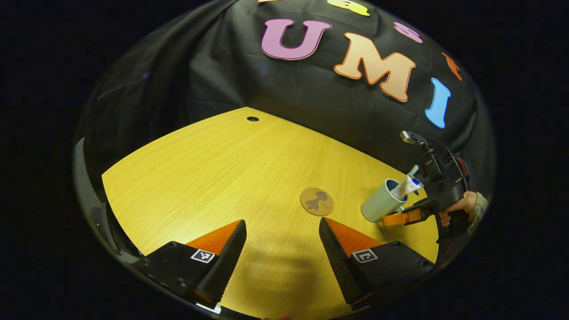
The estimated depth of the table at (214,169) from the camera is 295 millimeters.
The point at (186,174) has a depth from the camera of 256 millimeters.
The point at (371,73) has a depth from the camera of 416 millimeters.
